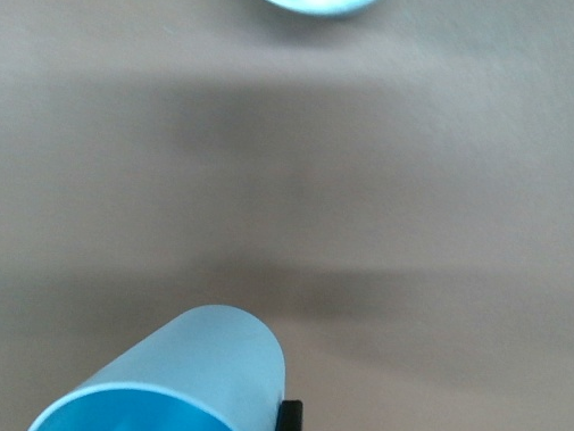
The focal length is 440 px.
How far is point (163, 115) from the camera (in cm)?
22.7
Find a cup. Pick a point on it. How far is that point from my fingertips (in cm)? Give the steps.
Where the fingertips would meet: at (278, 421), depth ≈ 16.4 cm
Cup: at (197, 389), depth ≈ 12.3 cm
Ahead = object depth - fingertip depth = 12.3 - 16.4 = -4.1 cm
Right of the fingertips ≈ -2.0 cm
Down from the fingertips ≈ -2.4 cm
Straight-line distance = sqrt(ahead^2 + right^2 + down^2) = sqrt((-4.1)^2 + (-2.0)^2 + (-2.4)^2) = 5.2 cm
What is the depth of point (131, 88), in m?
0.224
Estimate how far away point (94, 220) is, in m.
0.253
